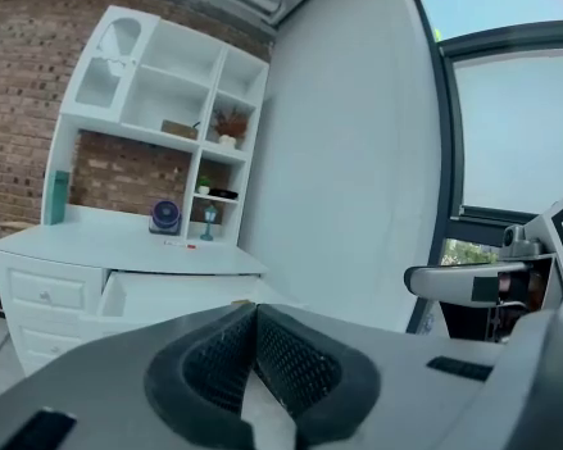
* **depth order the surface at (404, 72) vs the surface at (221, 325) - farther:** surface at (404, 72)
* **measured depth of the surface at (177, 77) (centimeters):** 72.7
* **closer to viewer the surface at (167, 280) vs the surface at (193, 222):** surface at (167, 280)
